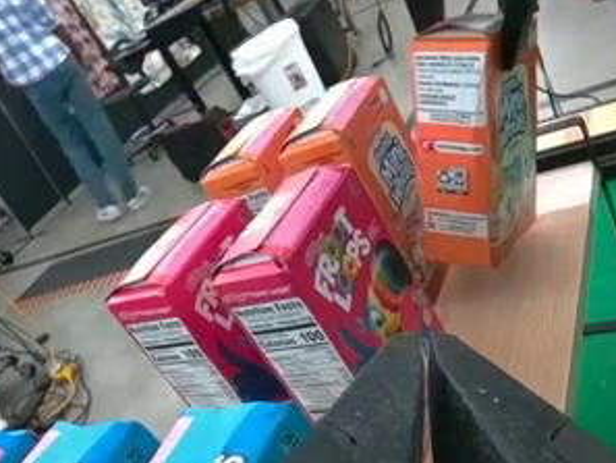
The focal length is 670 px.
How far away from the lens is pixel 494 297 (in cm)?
36.9

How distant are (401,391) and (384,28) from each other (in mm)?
4789

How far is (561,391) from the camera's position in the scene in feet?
0.950

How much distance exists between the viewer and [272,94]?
155.93 inches

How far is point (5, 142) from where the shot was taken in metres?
5.179

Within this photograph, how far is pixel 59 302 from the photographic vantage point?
394.8cm

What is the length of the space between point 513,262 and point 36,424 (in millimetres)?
2866

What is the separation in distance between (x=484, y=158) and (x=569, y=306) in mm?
88

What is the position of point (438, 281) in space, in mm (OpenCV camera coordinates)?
(79, 30, 401)

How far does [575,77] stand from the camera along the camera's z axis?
3.040 m

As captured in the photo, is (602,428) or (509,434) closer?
(509,434)

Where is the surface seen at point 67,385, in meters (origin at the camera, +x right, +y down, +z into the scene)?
(-1.031, 0.664, 2.970)

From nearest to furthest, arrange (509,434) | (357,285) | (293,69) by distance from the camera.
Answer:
(509,434)
(357,285)
(293,69)

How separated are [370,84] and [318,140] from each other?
59mm

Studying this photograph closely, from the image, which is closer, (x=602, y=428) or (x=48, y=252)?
(x=602, y=428)

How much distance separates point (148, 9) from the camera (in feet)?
14.518

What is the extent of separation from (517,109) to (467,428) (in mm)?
291

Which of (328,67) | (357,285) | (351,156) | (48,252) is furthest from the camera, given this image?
(48,252)

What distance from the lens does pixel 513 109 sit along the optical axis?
335mm

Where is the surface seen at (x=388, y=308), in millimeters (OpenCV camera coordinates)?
(37, 34, 298)

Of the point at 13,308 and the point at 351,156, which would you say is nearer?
the point at 351,156

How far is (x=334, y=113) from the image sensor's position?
36.6 centimetres
